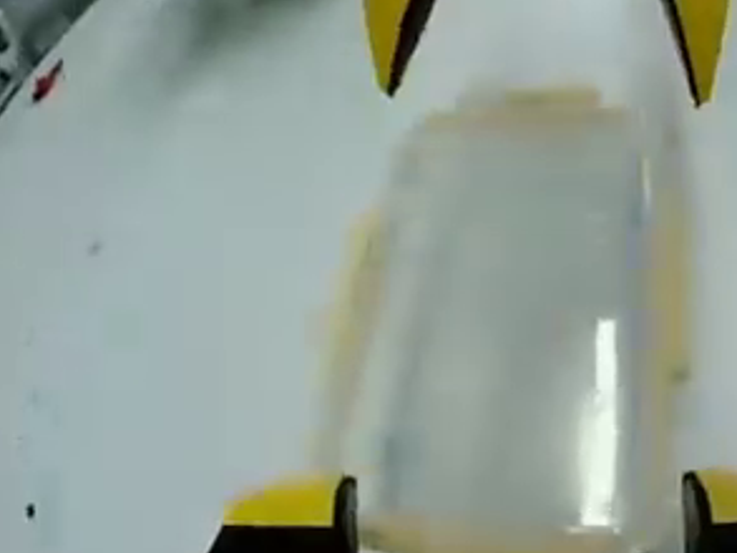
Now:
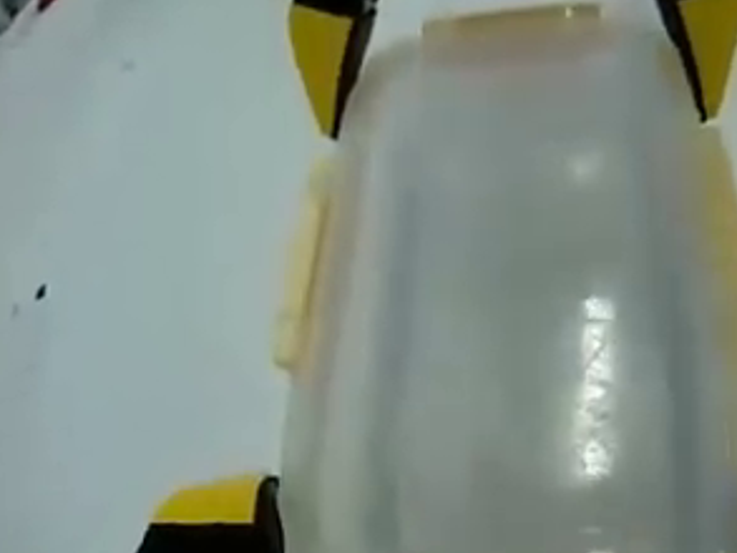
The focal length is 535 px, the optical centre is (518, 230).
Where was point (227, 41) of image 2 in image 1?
[194, 261]
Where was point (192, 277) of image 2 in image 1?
out of view
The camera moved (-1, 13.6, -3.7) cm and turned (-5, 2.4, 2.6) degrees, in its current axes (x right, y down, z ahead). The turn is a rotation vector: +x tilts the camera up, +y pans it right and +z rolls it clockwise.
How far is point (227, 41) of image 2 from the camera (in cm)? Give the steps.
Same point in image 1: (194, 261)
Lens distortion: too large to triangulate
Estimated depth ≈ 31.8 cm
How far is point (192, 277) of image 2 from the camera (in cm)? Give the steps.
Same point in image 1: out of view, so can't triangulate
Estimated depth ≈ 22.2 cm
